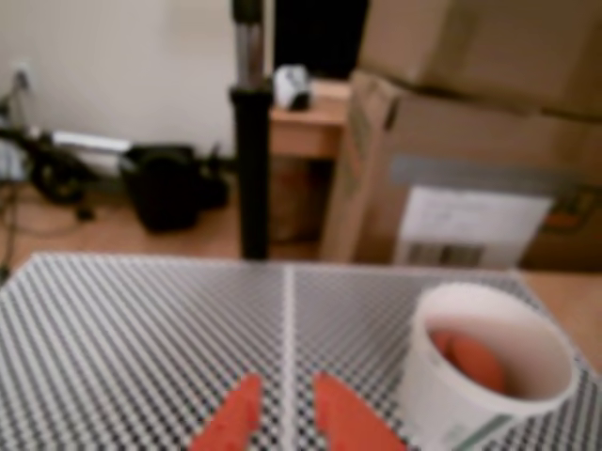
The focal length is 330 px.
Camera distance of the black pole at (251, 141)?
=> It's 294 mm away.
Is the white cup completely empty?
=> No, it isn't
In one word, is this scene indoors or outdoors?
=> Indoors
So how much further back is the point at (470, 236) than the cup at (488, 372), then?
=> Around 309 mm, I think.
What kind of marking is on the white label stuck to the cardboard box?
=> A barcode
